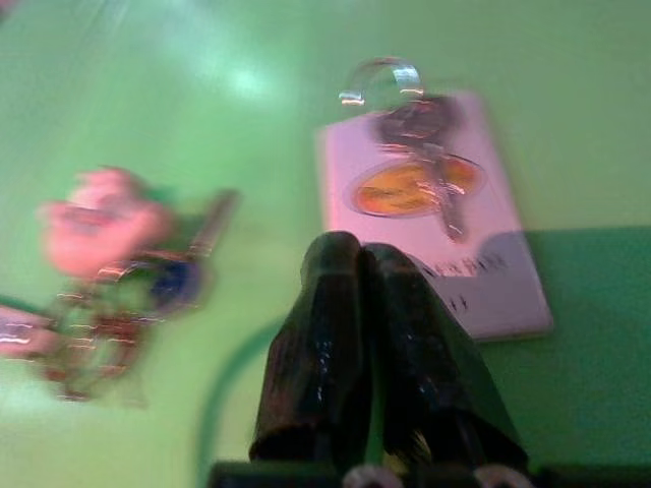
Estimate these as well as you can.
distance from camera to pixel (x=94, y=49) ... 226 mm.
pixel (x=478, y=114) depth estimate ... 117 mm.
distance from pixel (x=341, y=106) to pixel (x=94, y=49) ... 172 mm.
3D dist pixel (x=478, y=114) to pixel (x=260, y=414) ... 98 mm.
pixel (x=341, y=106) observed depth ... 137 mm.
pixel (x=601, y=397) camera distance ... 78 mm.
